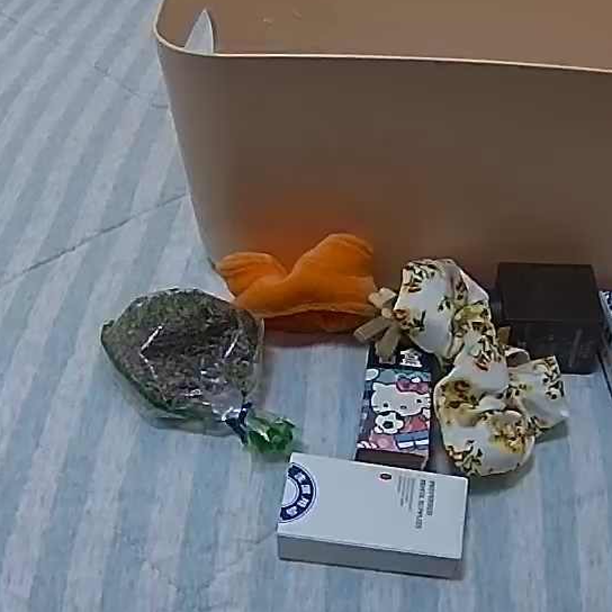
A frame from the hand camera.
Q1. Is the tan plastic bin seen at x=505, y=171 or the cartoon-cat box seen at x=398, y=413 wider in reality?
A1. the tan plastic bin

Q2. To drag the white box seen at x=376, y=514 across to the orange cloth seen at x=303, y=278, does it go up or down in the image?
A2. up

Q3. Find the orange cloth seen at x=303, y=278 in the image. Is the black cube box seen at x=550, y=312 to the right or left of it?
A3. right

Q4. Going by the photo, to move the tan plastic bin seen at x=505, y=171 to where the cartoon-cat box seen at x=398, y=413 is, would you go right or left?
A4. left

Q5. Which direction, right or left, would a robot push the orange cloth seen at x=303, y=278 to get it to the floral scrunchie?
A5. right

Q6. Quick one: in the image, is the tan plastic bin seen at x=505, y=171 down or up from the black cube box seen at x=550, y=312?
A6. up

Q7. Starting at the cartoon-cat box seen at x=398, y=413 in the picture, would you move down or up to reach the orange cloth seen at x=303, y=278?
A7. up

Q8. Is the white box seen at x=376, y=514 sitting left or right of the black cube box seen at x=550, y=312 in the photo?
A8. left

